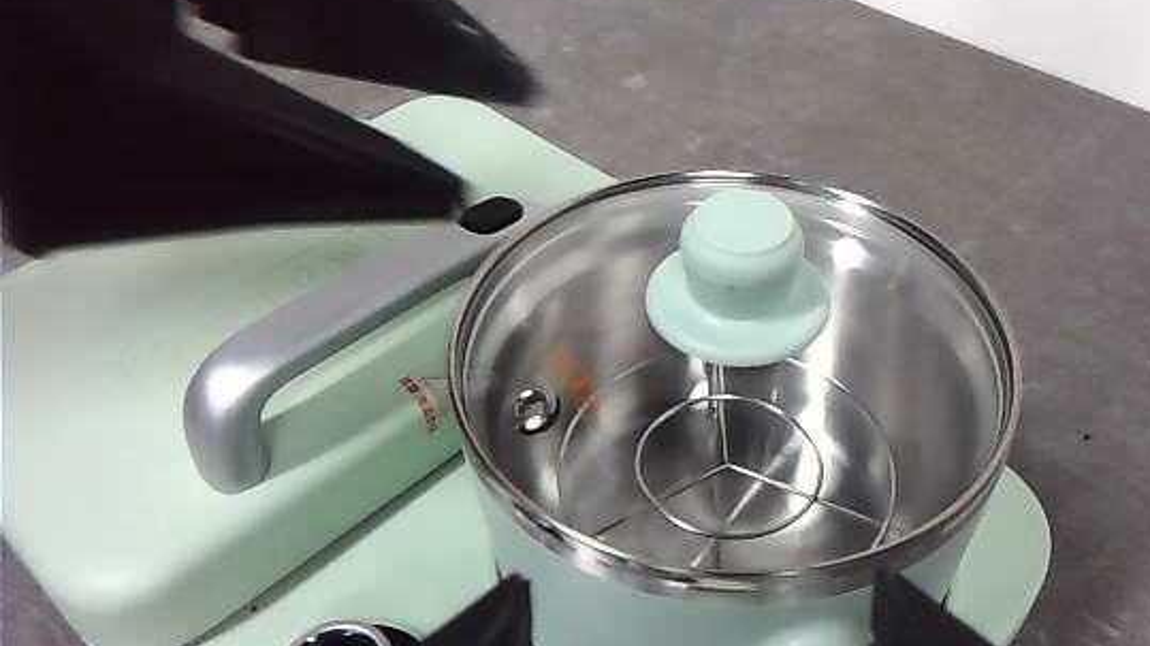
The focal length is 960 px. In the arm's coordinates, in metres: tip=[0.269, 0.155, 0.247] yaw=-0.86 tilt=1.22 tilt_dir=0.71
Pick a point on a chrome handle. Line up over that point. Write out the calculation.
Chrome handle: at (321, 318)
Where the gripper would land: below the picture
Offset right in the picture ≈ -0.117 m
Offset up in the picture ≈ 0.161 m
Picture right, in the arm's axes = (cos(yaw), sin(yaw)) = (cos(-0.86), sin(-0.86)) = (0.652, -0.758)
Picture up, in the arm's axes = (-sin(yaw), cos(yaw)) = (0.758, 0.652)
Move = offset right * picture right + offset up * picture up = -0.117 * (0.652, -0.758) + 0.161 * (0.758, 0.652) = (0.046, 0.194) m
Goal = tip + move = (0.269, 0.155) + (0.046, 0.194) = (0.315, 0.349) m
Length of the move = sqrt(0.046^2 + 0.194^2) = 0.199 m
Lined up already (within 0.02 m)? 0.199 >= 0.02, so no
